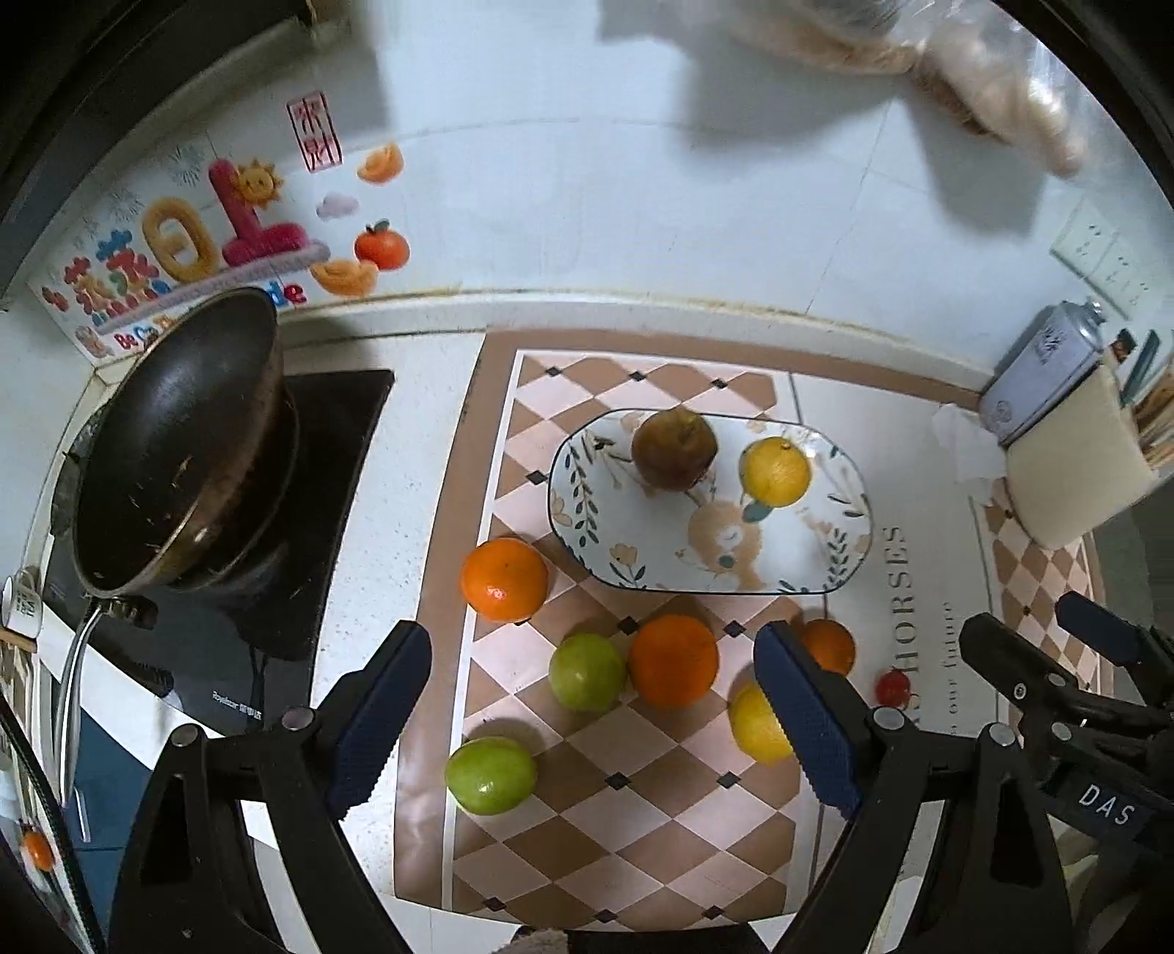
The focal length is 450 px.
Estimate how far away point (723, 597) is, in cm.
33.8
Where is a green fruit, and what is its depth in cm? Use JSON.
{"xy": [491, 773], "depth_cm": 24.2}
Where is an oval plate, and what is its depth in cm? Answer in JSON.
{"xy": [711, 538], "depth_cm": 35.2}
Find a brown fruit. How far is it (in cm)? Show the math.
Position in the image: (674, 445)
Opposite edges: (643, 479), (703, 419)
Span in the image = √((703 - 643)² + (479 - 419)²) = 85 px
Real span ≈ 6.5 cm
Distance from the camera = focal length × real span / span in the image = 450 × 6.5 / 85 = 34.4 cm
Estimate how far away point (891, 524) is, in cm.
36.4
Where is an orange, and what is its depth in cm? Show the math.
Position in the image: (503, 574)
Opposite edges: (461, 579), (548, 579)
Span in the image = 548 - 461 = 87 px
Real span ≈ 6.1 cm
Distance from the camera = focal length × real span / span in the image = 450 × 6.1 / 87 = 31.6 cm
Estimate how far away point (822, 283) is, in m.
0.38
